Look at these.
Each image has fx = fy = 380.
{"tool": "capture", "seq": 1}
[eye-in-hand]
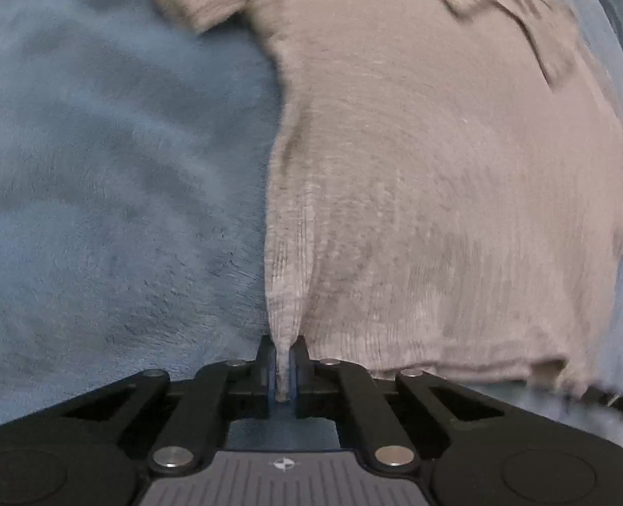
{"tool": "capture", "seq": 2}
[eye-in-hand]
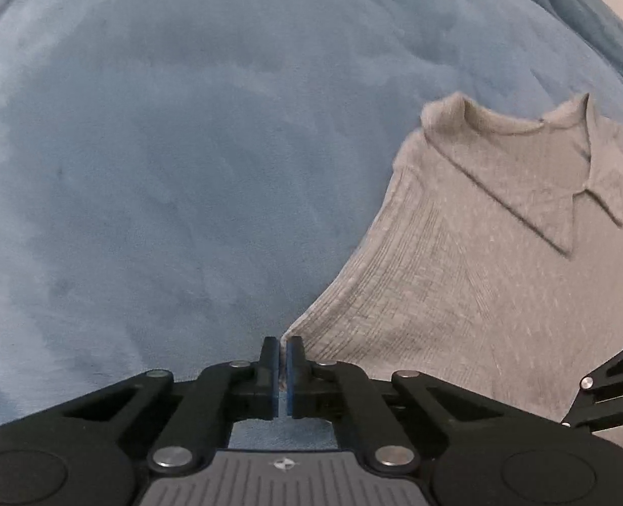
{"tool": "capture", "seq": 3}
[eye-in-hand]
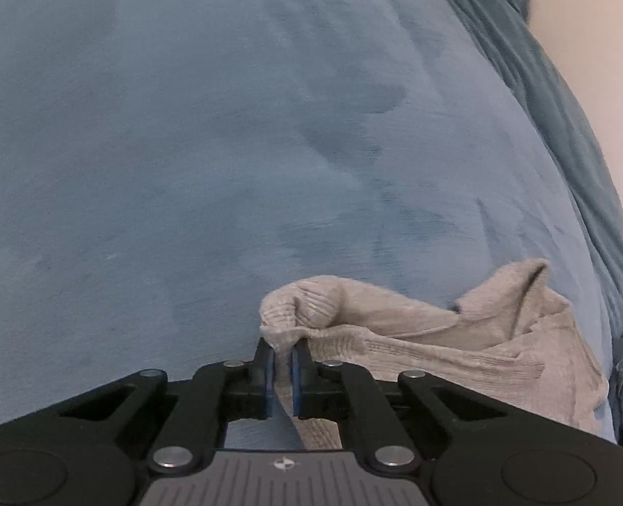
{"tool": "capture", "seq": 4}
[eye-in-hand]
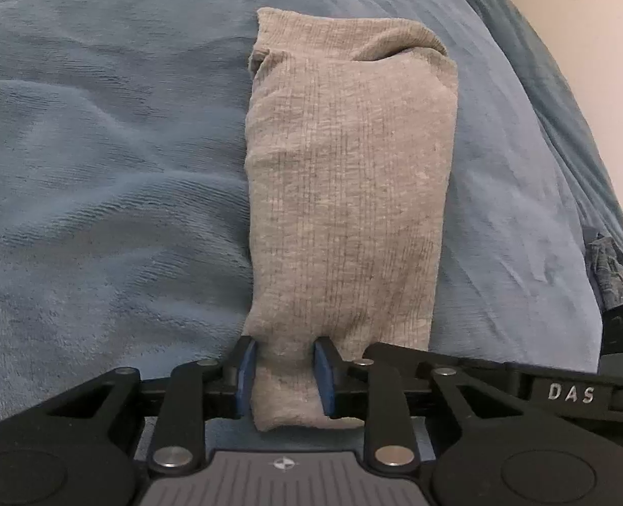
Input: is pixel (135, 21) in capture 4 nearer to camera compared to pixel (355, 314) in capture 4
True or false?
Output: false
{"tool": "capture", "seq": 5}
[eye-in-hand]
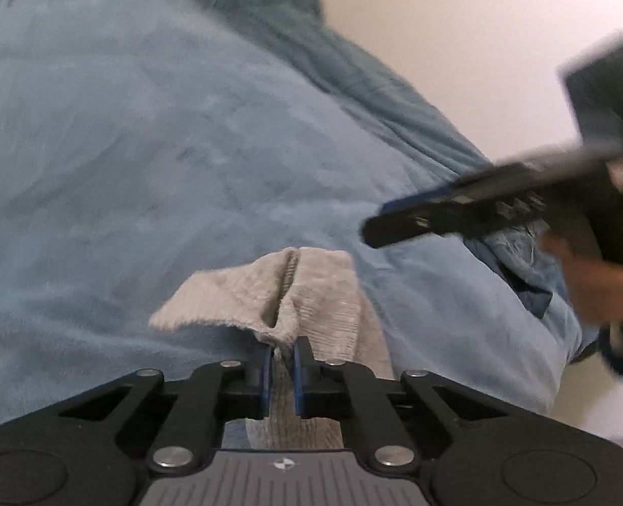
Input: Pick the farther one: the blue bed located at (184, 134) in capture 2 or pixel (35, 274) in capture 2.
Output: blue bed located at (184, 134) in capture 2
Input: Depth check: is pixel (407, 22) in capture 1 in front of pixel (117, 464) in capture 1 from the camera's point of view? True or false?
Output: false
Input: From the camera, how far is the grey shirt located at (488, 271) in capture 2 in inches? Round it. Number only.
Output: 10
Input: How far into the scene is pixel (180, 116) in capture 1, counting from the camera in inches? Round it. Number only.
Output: 6
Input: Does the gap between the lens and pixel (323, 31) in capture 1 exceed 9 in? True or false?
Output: false
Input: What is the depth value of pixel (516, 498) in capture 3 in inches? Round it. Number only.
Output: 2
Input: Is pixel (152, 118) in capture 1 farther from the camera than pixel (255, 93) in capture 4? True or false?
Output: false
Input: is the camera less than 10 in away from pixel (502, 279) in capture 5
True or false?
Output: false
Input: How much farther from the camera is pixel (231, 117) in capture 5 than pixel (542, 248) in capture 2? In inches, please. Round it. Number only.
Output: 4
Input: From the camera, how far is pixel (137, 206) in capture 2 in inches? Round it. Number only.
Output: 9
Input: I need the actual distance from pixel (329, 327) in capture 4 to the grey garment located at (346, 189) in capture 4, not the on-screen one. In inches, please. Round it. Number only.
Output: 2
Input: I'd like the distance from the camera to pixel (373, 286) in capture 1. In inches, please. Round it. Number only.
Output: 6
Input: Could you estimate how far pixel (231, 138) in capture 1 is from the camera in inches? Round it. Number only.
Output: 6
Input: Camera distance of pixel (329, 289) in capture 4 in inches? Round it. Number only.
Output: 5
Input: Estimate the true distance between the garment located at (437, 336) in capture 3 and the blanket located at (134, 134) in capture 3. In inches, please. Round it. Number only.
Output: 8
